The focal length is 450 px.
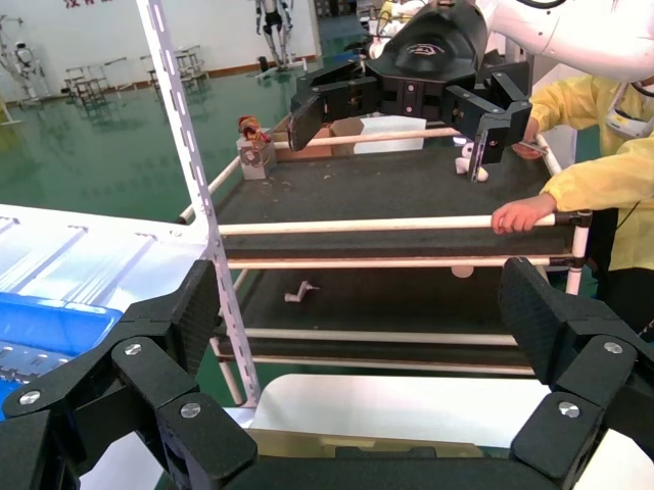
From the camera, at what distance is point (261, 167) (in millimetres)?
1587

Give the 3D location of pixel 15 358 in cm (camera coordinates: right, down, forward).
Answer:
(-31.7, 11.6, 45.2)

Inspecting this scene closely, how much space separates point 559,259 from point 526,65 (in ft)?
3.869

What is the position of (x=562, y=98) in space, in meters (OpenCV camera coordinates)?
(0.847, -0.527, 1.585)

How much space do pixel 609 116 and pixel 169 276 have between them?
4.804ft

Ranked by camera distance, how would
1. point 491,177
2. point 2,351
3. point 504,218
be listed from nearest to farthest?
point 2,351, point 504,218, point 491,177

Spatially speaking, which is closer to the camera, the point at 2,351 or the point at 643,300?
the point at 2,351

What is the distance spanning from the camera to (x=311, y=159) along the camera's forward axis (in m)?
1.670

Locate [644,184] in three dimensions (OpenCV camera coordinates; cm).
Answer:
(78.3, -15.0, 108.0)

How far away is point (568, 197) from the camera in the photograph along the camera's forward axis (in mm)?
1066

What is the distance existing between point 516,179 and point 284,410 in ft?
3.617

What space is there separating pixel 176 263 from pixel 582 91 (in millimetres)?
1568

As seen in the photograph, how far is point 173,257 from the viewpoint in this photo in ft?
2.018

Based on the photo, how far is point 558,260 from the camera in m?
1.125

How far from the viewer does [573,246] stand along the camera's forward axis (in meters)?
1.126

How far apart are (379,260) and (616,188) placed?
604 mm

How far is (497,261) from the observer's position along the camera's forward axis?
1.122 metres

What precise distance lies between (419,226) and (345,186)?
15.71 inches

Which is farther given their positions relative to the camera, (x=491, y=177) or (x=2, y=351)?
(x=491, y=177)

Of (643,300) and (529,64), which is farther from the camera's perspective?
(529,64)

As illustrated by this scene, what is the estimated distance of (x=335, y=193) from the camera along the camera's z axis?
1.419 meters

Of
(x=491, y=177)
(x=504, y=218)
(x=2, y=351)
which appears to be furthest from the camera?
(x=491, y=177)

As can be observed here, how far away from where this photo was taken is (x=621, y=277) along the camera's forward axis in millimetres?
1446
